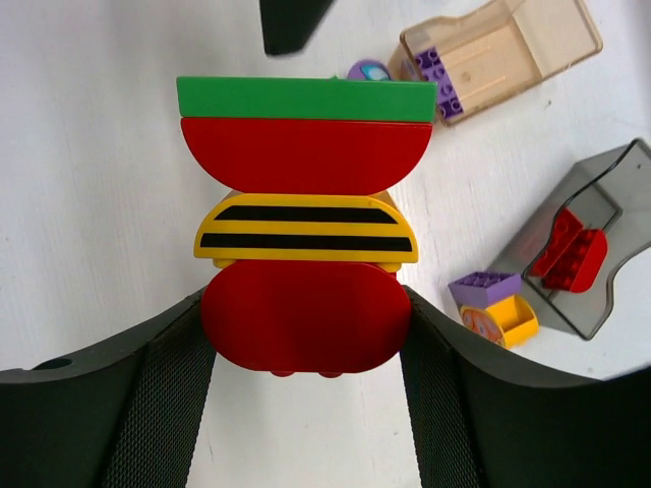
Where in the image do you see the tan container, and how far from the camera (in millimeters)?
[498,49], 380 millimeters

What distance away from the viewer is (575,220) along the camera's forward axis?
360mm

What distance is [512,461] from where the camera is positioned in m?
0.061

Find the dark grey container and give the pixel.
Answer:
(628, 211)

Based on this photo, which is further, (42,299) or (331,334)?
(42,299)

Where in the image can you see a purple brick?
(439,81)

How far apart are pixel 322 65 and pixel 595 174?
259 millimetres

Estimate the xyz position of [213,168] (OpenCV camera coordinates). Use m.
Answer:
(-0.029, -0.021, 0.103)

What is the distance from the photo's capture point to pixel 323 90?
0.096 m

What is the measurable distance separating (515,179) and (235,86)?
35.1 centimetres

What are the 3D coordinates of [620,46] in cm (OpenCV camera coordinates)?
(30.2, -20.9, 40.4)

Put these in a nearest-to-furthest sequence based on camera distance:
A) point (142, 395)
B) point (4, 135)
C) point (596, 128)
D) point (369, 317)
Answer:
point (142, 395) < point (369, 317) < point (4, 135) < point (596, 128)

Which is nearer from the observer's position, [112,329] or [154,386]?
[154,386]

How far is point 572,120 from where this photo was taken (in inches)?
15.44

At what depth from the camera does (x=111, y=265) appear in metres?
0.321

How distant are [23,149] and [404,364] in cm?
34.3

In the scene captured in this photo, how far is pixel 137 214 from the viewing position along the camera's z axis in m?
0.325

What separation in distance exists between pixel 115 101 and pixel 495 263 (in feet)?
1.188

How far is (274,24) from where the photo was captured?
5.37 inches

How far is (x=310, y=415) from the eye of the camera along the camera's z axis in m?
0.343

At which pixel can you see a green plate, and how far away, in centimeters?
[303,99], 9.7 centimeters
